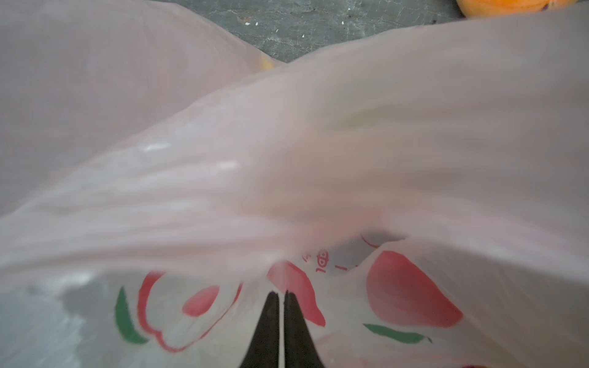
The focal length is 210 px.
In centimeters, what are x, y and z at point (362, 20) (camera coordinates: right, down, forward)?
(11.1, -21.1, 28.5)

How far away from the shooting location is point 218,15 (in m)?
0.31

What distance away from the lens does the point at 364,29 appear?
282 mm

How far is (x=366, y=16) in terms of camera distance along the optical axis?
28.6 cm

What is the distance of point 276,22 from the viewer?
298mm

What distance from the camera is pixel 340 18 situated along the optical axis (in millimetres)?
289

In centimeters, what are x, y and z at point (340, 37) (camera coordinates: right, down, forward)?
(7.9, -18.9, 28.4)

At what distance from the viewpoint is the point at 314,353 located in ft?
0.20

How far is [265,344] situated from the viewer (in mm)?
64

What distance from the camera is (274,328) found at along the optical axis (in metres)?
0.07

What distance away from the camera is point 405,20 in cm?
27.8
